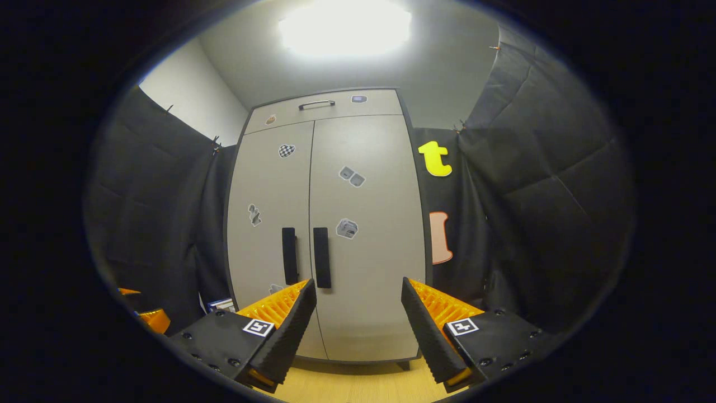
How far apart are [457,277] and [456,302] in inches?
39.59

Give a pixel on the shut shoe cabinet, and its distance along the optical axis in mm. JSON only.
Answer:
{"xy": [363, 280], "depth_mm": 354}

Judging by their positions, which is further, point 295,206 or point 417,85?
point 417,85

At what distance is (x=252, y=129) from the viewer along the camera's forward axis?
460mm

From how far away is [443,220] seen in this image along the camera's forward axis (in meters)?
0.935

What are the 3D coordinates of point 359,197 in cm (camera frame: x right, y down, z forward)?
(-0.1, -1.9, 39.0)

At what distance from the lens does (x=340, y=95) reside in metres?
0.477

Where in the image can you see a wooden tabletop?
[358, 386]

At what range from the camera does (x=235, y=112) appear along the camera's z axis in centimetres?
151.5

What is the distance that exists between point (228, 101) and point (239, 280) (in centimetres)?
236.1

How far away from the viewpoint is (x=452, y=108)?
1.414m

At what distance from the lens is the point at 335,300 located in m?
0.349

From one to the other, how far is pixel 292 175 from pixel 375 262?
29.8 cm

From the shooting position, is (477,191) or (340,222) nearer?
(340,222)

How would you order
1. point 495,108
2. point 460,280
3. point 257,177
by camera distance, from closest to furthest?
point 257,177
point 495,108
point 460,280

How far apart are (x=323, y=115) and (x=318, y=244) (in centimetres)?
40.1

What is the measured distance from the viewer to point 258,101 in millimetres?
1670

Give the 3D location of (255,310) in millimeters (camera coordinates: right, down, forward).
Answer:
(-66, 75, 81)

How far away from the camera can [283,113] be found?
1.543 ft
